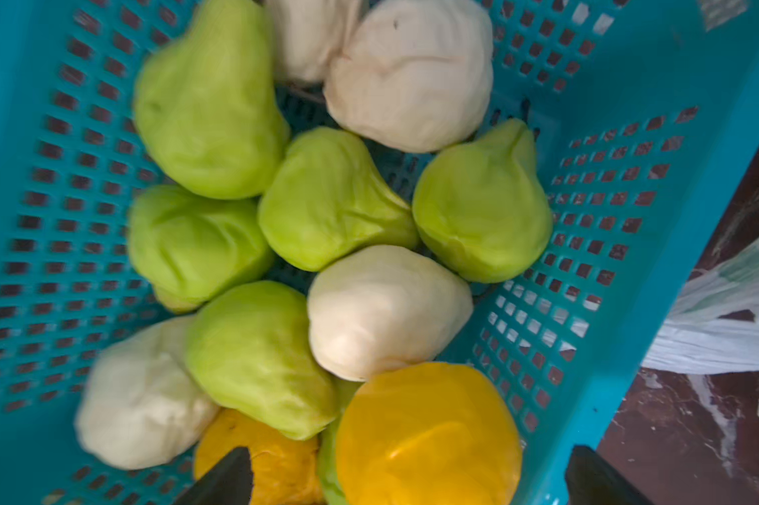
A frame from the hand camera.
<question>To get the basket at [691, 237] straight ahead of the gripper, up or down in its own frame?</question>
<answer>up</answer>
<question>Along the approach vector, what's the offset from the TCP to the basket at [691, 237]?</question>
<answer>about 43mm</answer>
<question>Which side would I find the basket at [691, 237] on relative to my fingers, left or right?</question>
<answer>right</answer>
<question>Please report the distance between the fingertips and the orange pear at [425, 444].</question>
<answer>about 13mm</answer>
